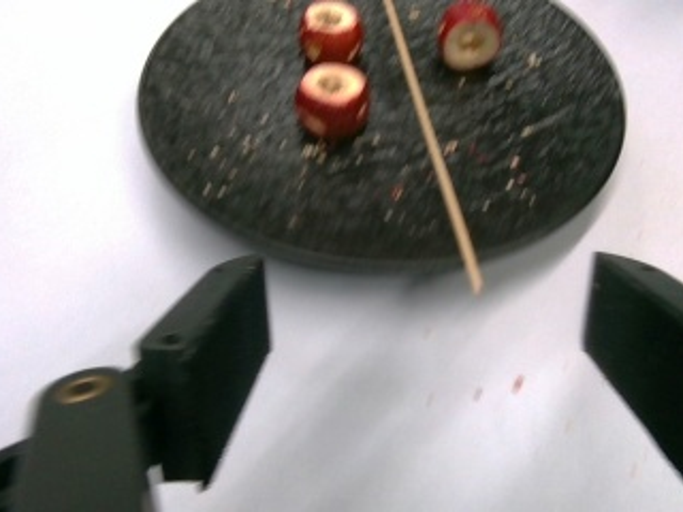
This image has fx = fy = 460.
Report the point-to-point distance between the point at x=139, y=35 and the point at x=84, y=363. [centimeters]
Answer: About 18.5 cm.
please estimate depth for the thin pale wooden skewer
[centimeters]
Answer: About 19.3 cm.
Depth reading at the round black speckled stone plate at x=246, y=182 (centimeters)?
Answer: About 17.9 cm.
